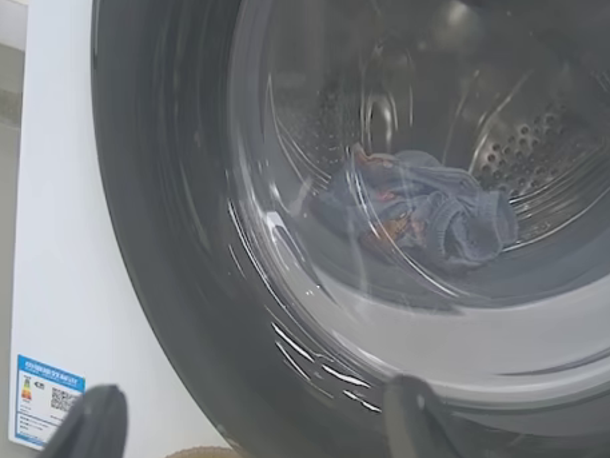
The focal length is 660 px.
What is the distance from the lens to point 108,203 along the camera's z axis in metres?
0.432

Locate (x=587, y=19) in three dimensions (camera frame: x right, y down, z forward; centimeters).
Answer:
(16.6, -12.2, 39.7)

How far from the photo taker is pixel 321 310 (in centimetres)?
44.6

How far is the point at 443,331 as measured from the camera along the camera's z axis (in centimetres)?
47.3

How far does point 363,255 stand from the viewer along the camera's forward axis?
1.565ft

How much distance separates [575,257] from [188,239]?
0.862 ft

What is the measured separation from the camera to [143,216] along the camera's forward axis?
16.86 inches

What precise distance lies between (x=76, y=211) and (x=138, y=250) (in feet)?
0.217

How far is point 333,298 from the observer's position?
45.7cm

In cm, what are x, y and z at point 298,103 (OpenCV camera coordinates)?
(-0.4, -8.1, 43.4)

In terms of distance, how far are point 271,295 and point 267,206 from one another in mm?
62

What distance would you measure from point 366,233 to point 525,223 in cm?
10.9

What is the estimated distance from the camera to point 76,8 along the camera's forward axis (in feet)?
1.359

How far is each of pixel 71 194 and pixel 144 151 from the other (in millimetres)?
83

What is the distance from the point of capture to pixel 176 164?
420 millimetres

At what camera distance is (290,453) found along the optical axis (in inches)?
15.30

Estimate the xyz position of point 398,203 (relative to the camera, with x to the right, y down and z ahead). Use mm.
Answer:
(68, -18, 478)
